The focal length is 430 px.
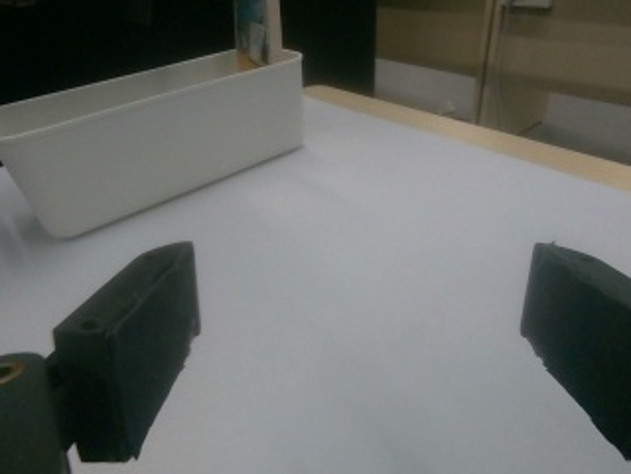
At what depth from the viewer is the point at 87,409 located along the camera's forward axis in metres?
0.07

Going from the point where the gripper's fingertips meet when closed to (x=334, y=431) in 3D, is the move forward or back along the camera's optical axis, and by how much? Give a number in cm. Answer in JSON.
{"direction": "forward", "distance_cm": 9.3}

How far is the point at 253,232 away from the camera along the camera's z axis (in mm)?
349

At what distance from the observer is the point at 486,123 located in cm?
181.4

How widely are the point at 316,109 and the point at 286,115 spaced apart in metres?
0.14

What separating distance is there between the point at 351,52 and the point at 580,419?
157.5 cm

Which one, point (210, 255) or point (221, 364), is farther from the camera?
point (210, 255)

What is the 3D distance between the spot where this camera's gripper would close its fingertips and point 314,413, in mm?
130

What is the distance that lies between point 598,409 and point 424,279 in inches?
8.28

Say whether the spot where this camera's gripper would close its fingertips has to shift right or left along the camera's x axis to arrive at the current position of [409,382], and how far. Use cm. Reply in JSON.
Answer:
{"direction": "right", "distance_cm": 3.8}

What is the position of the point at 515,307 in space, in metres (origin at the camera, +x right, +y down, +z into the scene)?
(0.122, 0.043, 0.258)

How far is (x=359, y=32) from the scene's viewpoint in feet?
5.12

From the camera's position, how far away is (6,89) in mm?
824

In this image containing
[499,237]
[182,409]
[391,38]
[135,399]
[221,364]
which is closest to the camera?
[135,399]

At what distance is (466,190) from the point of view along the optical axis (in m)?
0.37

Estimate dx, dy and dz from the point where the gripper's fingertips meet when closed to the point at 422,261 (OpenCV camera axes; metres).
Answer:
(0.065, 0.011, 0.189)

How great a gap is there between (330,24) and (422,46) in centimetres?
57.6

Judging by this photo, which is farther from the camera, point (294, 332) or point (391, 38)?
point (391, 38)

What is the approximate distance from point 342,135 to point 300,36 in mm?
1056

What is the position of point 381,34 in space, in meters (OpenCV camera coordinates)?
(0.307, -0.940, 1.980)

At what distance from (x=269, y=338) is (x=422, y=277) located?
0.11m

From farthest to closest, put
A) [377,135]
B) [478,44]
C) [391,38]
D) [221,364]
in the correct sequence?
[391,38] > [478,44] > [377,135] > [221,364]

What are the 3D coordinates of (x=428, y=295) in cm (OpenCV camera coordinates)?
(7.3, 3.7, 27.4)

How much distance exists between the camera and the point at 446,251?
0.31 metres

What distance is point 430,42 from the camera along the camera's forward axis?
1811mm

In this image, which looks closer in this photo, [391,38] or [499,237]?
[499,237]

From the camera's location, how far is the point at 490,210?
0.35 metres
